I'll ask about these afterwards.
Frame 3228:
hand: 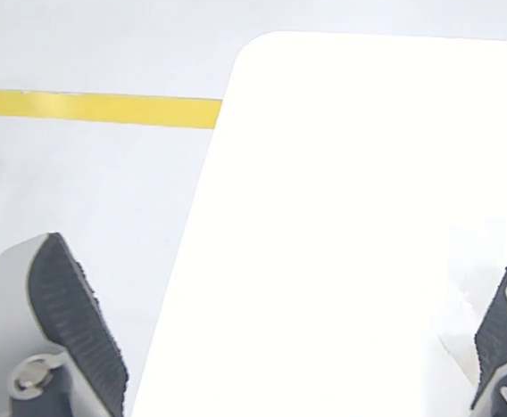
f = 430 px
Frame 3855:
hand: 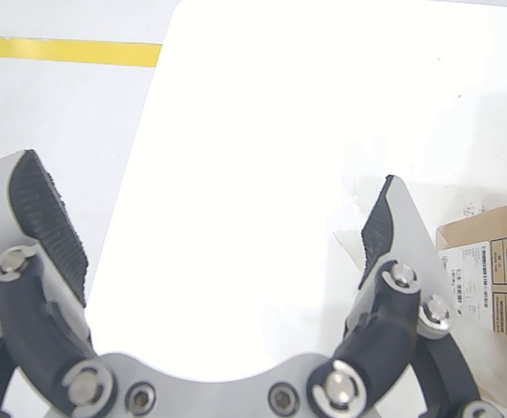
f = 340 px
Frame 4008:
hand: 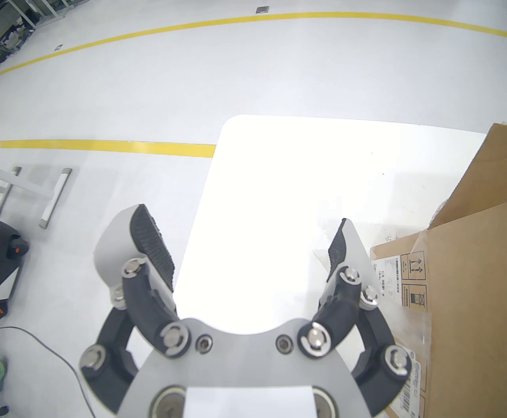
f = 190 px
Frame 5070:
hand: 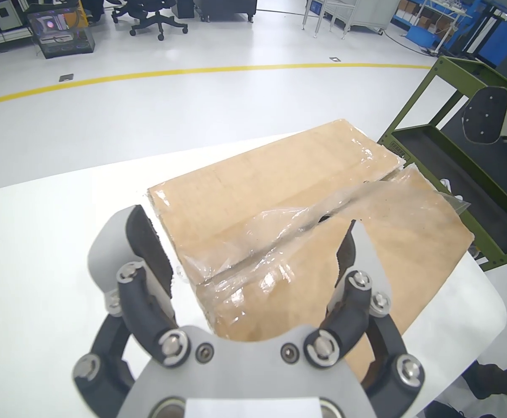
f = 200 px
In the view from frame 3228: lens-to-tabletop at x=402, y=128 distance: 0.44 m
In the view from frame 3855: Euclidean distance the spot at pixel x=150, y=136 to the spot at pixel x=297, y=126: 0.19 m
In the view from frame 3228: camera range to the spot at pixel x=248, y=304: 0.40 m
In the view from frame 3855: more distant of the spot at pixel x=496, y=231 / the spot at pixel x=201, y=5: the spot at pixel x=201, y=5
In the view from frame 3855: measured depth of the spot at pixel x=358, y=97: 0.42 m
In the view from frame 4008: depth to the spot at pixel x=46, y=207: 1.28 m
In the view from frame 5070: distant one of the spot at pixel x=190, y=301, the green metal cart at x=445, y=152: the green metal cart at x=445, y=152
